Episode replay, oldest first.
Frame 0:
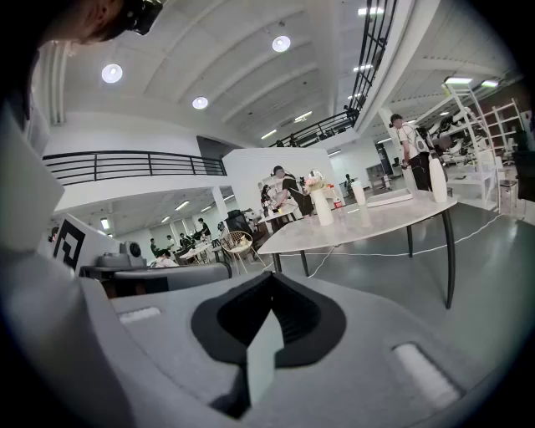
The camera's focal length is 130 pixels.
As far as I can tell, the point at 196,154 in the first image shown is 15 ft from the camera.
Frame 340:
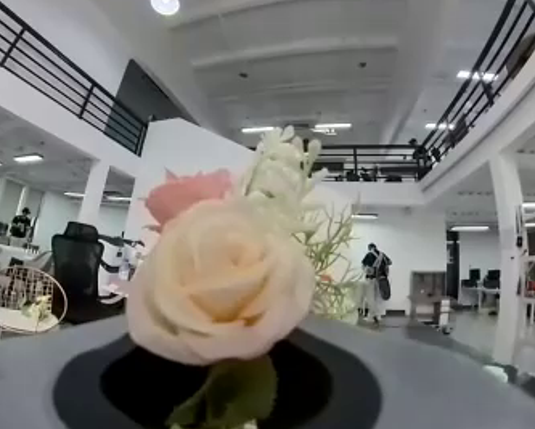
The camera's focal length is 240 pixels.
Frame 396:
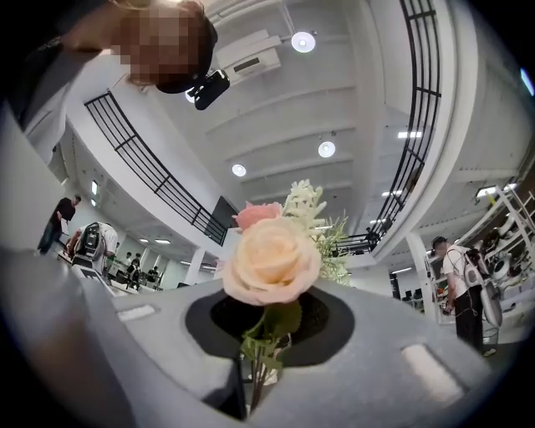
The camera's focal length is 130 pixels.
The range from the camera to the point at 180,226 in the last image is 11 ft.
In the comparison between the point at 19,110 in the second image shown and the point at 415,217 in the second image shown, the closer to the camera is the point at 19,110 in the second image shown.
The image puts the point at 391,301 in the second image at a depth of 18 ft.
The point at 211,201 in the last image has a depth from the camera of 17 ft.
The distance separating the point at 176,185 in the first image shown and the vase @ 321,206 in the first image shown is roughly 14 ft.
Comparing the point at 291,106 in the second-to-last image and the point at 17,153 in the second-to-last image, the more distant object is the point at 291,106 in the second-to-last image.
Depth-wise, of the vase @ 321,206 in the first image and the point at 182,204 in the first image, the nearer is the vase @ 321,206 in the first image.
